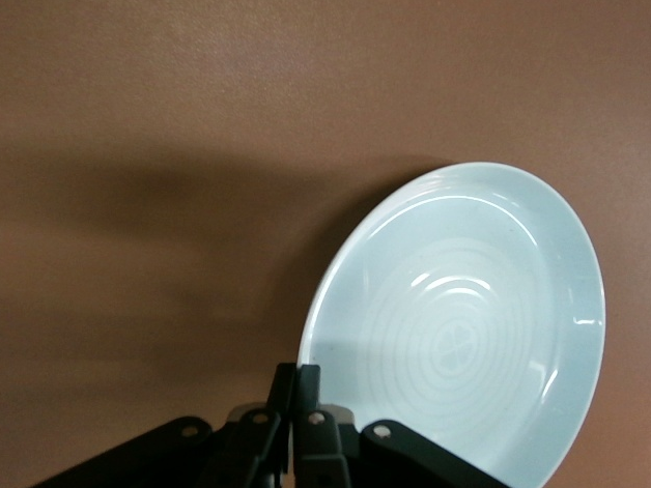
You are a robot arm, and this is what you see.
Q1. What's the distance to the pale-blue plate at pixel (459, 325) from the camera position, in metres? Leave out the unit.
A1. 0.199

